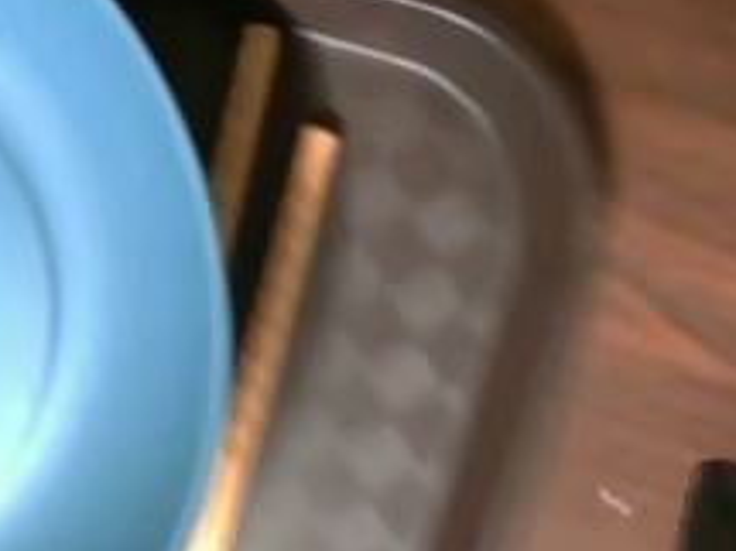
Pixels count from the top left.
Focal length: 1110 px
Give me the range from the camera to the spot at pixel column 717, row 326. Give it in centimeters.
24.9 cm

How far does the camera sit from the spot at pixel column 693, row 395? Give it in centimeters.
25.0 cm

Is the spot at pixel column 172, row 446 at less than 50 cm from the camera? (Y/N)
Y

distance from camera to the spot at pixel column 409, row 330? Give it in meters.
0.246 m

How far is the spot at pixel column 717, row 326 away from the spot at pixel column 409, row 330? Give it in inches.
2.5 in

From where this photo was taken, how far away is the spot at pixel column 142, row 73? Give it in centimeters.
19.4 cm

